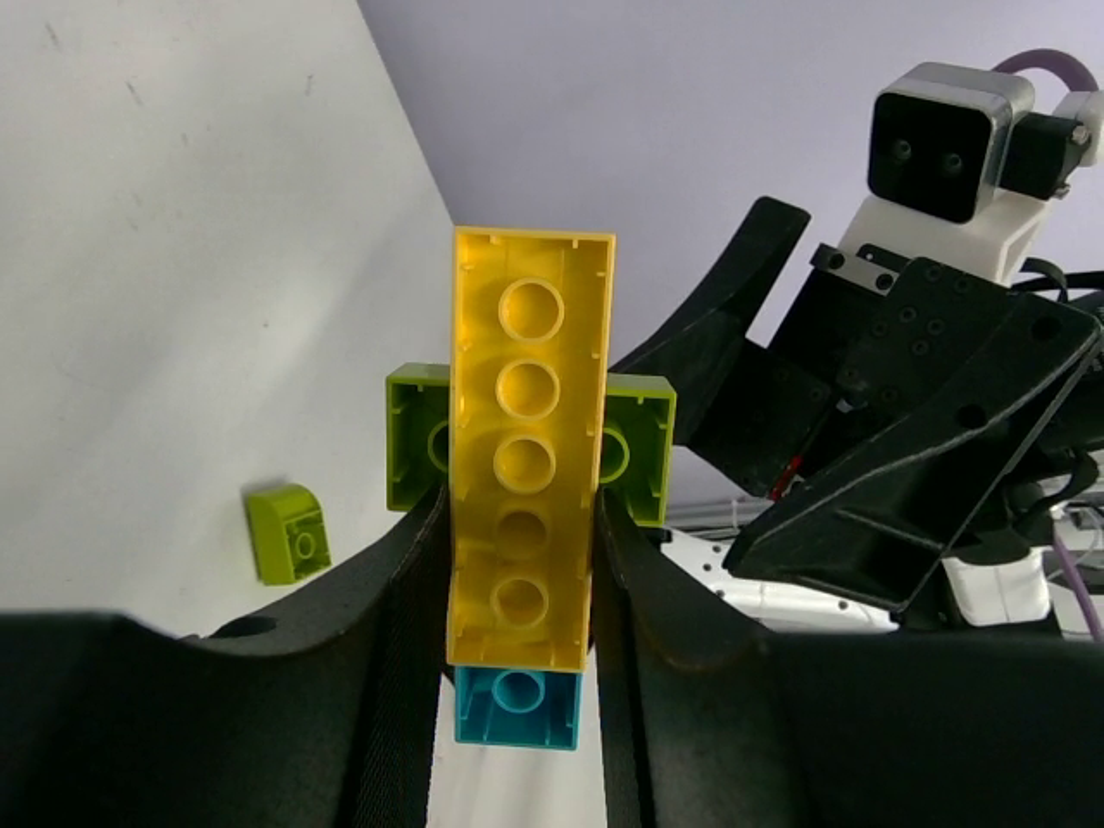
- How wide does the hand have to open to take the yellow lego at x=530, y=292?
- Approx. 2.9 cm
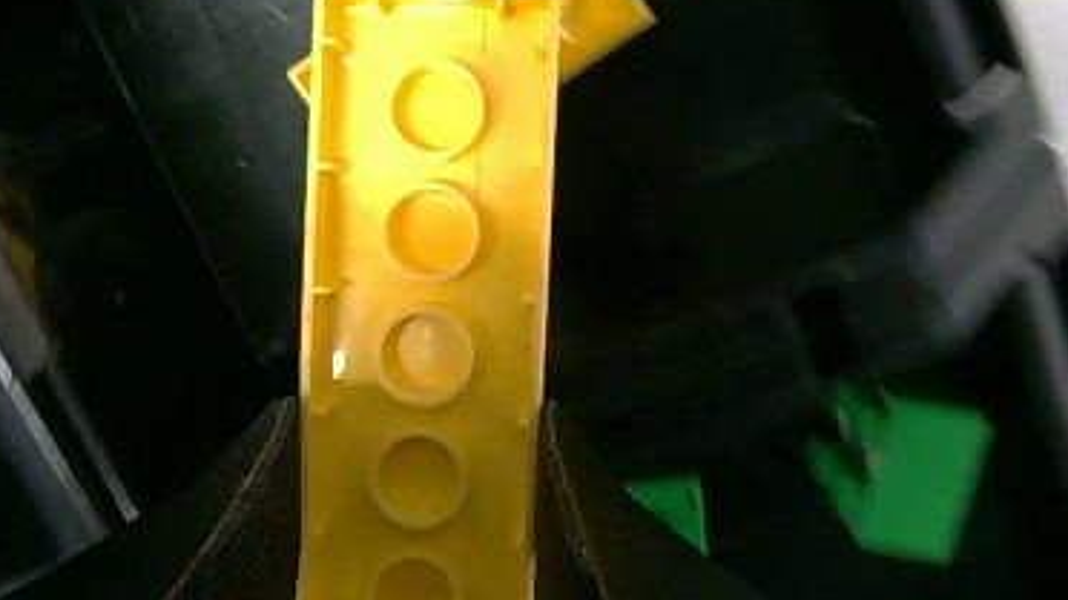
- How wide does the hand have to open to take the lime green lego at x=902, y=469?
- Approx. 3.5 cm
